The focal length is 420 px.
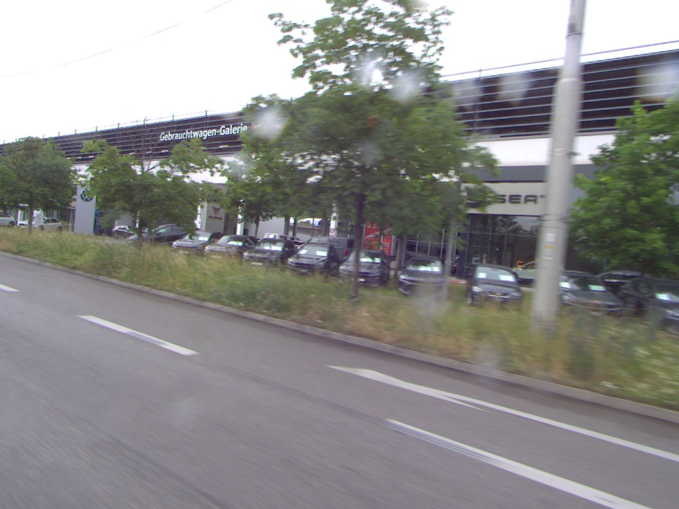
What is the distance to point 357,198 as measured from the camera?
34.3 ft

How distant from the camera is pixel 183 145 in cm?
1518

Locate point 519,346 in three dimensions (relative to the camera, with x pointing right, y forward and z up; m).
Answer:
(3.29, 7.53, -1.63)

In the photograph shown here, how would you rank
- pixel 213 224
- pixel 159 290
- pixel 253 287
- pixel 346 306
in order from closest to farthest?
pixel 346 306 → pixel 253 287 → pixel 159 290 → pixel 213 224

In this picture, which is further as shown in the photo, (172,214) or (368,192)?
(172,214)

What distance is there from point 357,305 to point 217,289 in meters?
3.83

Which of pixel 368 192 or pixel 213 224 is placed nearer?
pixel 368 192

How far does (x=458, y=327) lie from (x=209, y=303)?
20.4ft

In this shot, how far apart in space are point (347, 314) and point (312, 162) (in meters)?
3.45

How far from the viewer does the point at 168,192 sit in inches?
626

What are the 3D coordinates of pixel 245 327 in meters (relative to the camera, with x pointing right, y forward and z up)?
(-1.92, 8.62, -1.44)

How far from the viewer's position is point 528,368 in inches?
269

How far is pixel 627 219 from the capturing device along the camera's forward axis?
582 inches

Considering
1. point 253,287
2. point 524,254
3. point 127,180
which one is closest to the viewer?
point 253,287

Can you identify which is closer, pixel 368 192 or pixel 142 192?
pixel 368 192

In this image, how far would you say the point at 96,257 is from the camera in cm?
1511

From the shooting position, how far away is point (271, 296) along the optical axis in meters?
10.3

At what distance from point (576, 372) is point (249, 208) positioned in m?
20.5

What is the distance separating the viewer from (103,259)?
15.3 meters

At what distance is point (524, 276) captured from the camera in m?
27.2

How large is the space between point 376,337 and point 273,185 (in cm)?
446

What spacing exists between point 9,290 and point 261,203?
1711 cm

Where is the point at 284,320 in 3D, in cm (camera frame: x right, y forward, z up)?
(-121, 926, -142)
